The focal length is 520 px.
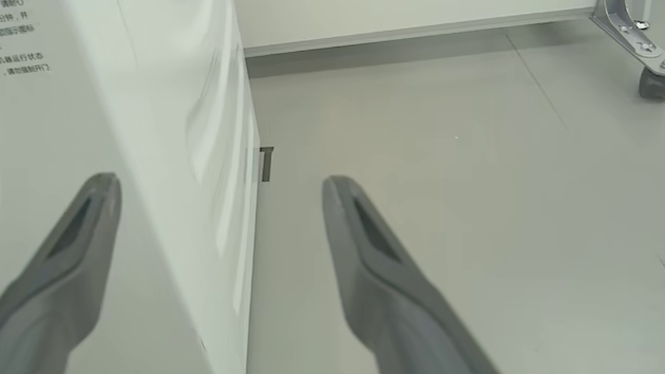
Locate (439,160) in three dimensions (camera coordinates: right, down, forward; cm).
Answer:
(14.2, -3.9, 78.4)

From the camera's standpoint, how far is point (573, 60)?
94.1cm

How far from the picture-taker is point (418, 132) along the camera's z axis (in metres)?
0.828

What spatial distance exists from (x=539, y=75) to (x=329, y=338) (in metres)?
0.576

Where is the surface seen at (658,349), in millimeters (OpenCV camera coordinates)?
(295, 148, 579)

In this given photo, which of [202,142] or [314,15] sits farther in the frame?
[314,15]

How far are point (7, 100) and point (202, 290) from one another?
213 mm

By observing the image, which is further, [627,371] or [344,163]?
[344,163]

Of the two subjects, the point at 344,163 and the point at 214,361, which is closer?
the point at 214,361

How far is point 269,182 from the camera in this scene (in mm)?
763

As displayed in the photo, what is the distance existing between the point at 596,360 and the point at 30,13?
0.573 m

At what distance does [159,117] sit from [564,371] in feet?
1.495

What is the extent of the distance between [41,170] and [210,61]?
243 mm

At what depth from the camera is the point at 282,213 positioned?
715 mm

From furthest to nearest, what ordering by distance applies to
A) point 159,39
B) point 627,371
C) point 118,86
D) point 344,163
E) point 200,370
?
point 344,163
point 627,371
point 200,370
point 159,39
point 118,86

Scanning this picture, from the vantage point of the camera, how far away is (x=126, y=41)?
252 millimetres

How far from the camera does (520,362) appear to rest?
56.6 centimetres

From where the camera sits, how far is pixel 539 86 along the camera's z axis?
0.896m

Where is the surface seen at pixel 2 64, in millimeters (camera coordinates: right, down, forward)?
(-147, -54, 205)

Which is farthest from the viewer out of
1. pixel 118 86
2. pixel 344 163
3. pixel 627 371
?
pixel 344 163

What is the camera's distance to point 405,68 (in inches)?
37.72

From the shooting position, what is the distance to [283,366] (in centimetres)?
55.9

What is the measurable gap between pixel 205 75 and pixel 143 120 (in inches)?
6.76
